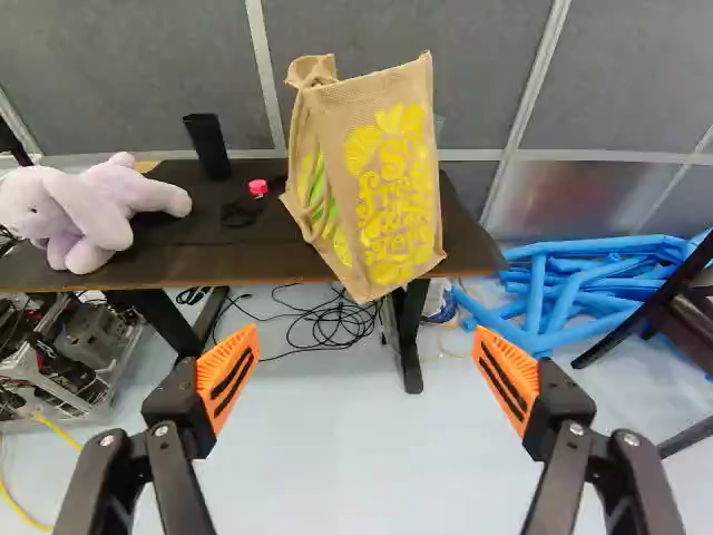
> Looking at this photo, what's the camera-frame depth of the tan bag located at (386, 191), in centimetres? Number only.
38.0
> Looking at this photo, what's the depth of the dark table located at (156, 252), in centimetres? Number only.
56.3
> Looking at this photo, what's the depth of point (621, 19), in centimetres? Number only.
78.8
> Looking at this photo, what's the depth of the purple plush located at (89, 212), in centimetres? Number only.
48.3
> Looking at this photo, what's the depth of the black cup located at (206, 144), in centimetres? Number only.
72.5
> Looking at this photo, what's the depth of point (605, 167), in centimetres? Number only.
110.6
